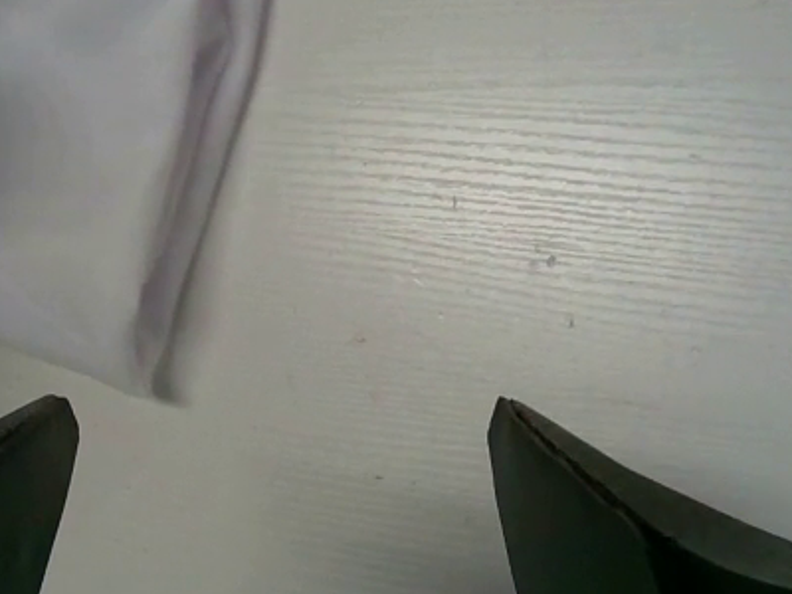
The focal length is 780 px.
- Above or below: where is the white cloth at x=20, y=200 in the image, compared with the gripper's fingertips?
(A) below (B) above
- B
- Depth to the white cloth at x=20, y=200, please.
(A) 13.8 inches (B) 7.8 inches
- A
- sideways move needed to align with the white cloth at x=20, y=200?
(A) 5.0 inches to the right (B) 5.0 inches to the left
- B
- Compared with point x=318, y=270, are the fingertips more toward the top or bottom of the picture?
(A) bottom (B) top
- A
